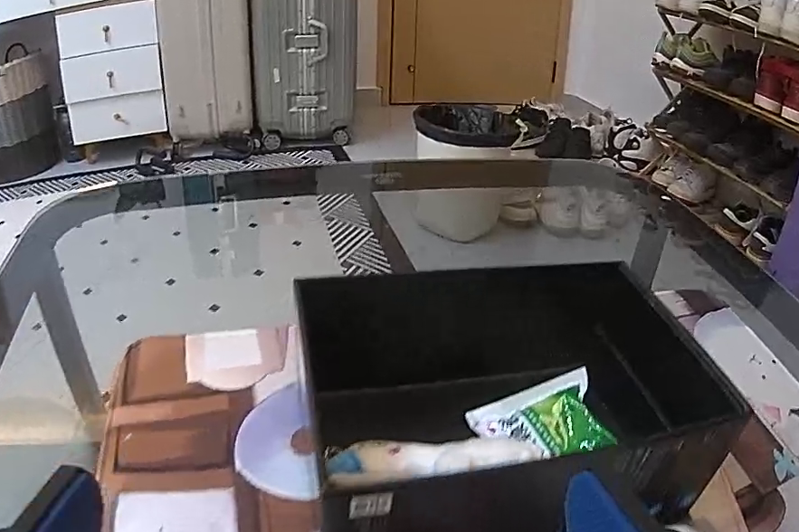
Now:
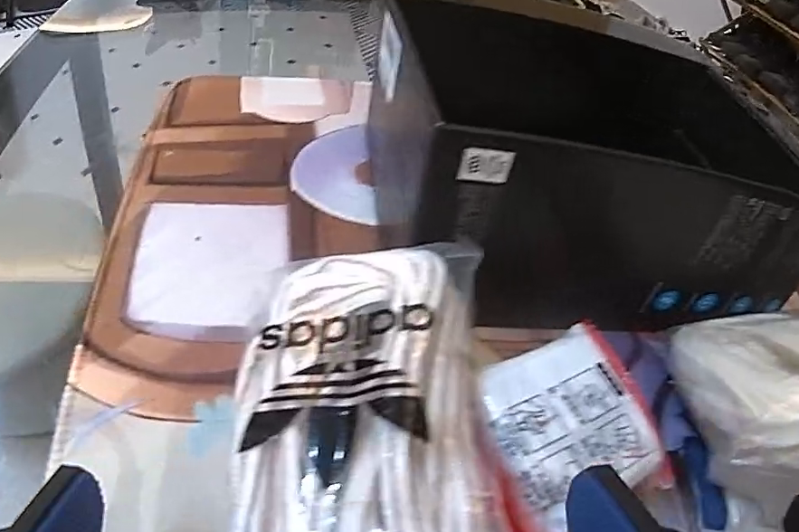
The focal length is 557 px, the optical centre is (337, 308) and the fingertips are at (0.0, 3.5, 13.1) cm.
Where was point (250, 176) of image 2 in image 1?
[200, 458]
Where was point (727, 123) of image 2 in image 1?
[640, 322]
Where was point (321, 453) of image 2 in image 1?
out of view
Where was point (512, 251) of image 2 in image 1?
out of view
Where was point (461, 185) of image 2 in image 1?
[354, 520]
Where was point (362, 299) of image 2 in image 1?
out of view
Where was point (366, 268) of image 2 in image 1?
out of view
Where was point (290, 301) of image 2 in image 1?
out of view
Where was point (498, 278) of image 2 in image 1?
out of view
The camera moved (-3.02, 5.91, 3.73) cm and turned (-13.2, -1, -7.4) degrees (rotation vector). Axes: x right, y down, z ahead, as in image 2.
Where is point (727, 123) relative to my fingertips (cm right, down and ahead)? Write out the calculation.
Match in image 1: (640, 322)
Lens distortion: too large to triangulate
Estimated depth ≈ 21.1 cm
Right of the camera ≈ 19.0 cm
Down from the camera ≈ -9.0 cm
Offset = (right, down, depth) − fingertips = (19.0, -9.0, 21.1) − (0.0, 3.5, 13.1) = (19.0, -12.5, 8.0) cm
Between the fingers? no
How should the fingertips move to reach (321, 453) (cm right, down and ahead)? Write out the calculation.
Match in image 1: out of view, so can't triangulate
Estimated depth ≈ 11.6 cm
Right of the camera = (x − centre x) × depth ÷ focal length = (321 − 337) × 11.6 ÷ 557 = -0.3 cm
Down from the camera = (y − centre y) × depth ÷ focal length = (453 − 308) × 11.6 ÷ 557 = 3.0 cm
Offset = (right, down, depth) − fingertips = (-0.3, 3.0, 11.6) − (0.0, 3.5, 13.1) = (-0.3, -0.5, -1.5) cm
Between the fingers? yes
